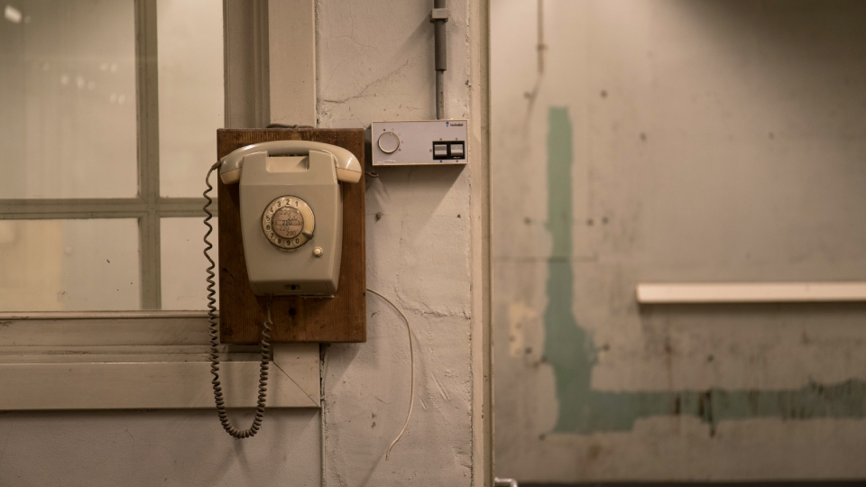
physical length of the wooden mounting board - 32 centimetres
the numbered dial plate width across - 8 centimetres
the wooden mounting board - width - 22 centimetres
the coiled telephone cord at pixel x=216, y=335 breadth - 9 centimetres
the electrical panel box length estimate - 15 centimetres
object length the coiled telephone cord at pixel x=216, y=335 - 40 centimetres
